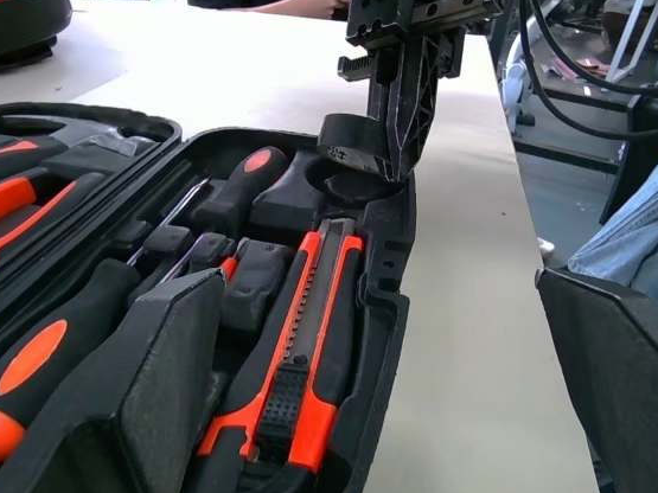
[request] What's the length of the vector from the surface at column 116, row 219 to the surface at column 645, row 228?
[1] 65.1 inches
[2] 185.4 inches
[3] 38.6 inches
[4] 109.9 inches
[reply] 3
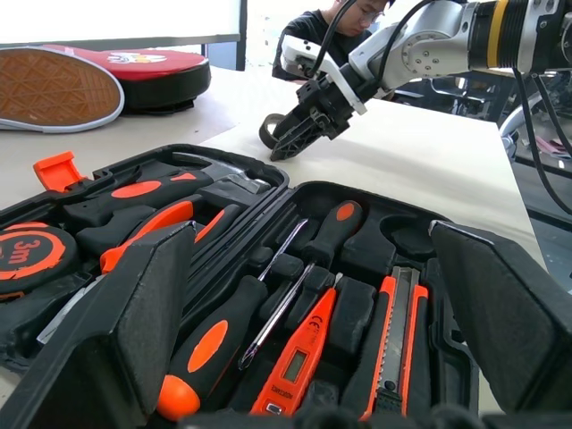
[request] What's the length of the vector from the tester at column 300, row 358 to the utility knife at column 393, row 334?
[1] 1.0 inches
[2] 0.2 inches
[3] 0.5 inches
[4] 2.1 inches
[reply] 4
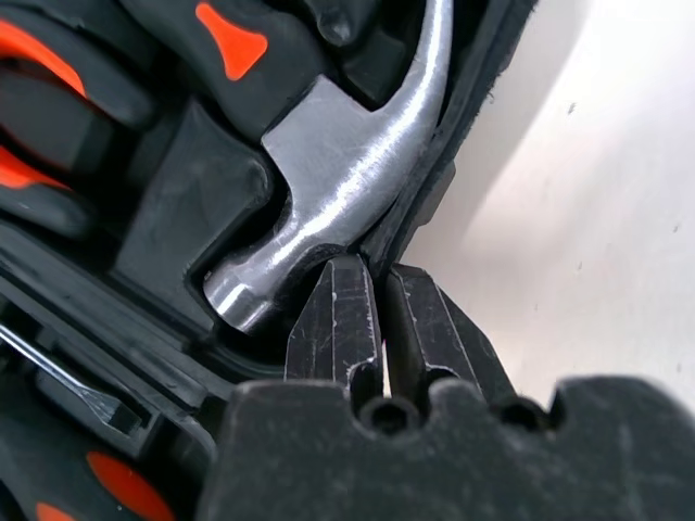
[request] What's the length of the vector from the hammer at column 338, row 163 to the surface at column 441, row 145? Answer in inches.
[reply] 0.9 inches
